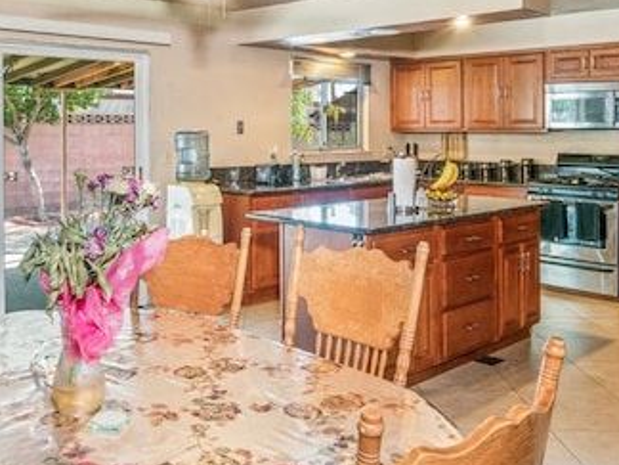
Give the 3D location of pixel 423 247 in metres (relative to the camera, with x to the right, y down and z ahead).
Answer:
(0.30, 0.04, 2.05)

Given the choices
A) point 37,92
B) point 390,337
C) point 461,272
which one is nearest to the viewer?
point 390,337

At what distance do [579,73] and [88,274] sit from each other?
605 centimetres

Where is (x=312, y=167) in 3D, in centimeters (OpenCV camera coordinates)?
(2, -61, 710)

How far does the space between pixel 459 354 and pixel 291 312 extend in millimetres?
2229

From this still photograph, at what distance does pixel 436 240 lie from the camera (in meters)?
4.06

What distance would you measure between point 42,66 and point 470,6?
2978mm

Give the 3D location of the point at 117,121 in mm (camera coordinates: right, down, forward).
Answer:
(-1496, -861, 5841)

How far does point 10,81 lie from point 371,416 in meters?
5.03

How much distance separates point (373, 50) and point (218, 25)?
5.65 feet

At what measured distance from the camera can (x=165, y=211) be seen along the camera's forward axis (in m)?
5.95

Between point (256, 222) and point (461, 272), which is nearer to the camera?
point (461, 272)

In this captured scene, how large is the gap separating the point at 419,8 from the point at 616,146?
2.73 metres

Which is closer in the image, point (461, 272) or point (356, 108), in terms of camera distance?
point (461, 272)

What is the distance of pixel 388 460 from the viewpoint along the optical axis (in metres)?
1.35

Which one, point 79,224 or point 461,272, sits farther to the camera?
point 461,272

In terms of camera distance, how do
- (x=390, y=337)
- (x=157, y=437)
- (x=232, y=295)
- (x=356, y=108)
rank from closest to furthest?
(x=157, y=437), (x=390, y=337), (x=232, y=295), (x=356, y=108)

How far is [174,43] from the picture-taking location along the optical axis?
600 centimetres

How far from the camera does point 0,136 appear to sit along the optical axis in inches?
201

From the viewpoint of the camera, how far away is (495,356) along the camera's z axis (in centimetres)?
473

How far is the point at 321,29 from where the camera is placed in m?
5.72

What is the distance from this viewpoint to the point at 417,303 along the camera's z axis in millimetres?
1952

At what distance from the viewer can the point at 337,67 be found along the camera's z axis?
7518mm
